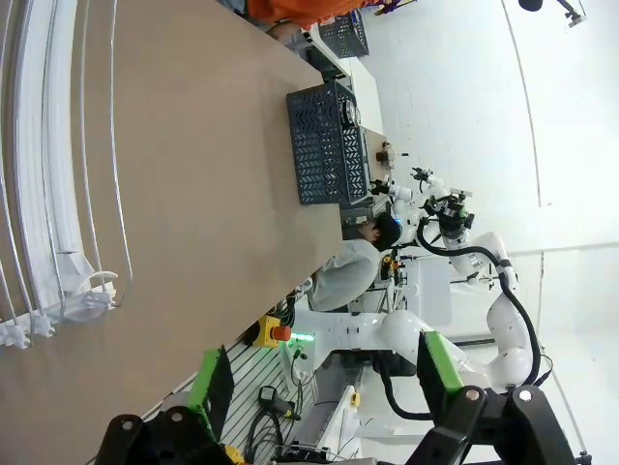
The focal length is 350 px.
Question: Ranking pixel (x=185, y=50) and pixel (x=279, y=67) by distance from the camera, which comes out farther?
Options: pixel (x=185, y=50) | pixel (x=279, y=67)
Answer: pixel (x=279, y=67)

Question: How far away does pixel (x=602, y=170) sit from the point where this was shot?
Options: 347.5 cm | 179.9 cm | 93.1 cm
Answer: 347.5 cm

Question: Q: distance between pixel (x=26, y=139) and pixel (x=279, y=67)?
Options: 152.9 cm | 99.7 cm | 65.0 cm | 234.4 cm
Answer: 65.0 cm

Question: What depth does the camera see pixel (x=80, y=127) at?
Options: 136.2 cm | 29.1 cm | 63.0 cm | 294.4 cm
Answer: 29.1 cm

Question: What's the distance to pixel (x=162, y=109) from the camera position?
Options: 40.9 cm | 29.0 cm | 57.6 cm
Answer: 40.9 cm

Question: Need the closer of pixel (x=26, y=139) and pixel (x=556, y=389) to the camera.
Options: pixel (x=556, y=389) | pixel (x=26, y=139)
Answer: pixel (x=26, y=139)

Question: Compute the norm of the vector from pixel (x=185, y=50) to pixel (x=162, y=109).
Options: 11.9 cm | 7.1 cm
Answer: 11.9 cm

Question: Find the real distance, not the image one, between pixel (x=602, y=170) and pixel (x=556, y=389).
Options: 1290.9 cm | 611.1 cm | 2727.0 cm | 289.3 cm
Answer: 289.3 cm

